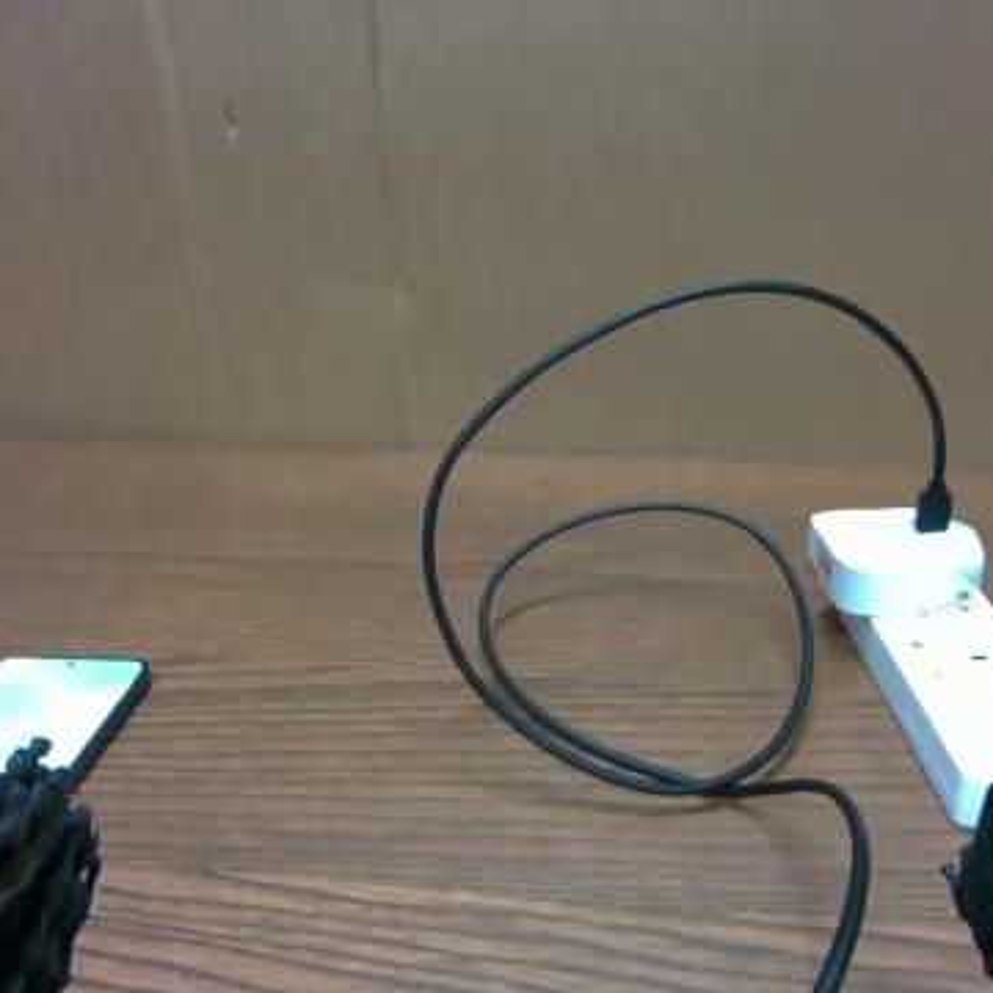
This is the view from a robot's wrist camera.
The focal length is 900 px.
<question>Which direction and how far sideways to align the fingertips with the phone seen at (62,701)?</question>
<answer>Around 20.8 cm left.</answer>
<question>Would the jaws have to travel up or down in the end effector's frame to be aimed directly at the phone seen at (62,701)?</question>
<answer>Go down.</answer>
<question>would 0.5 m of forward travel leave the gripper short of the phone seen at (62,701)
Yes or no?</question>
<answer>no</answer>
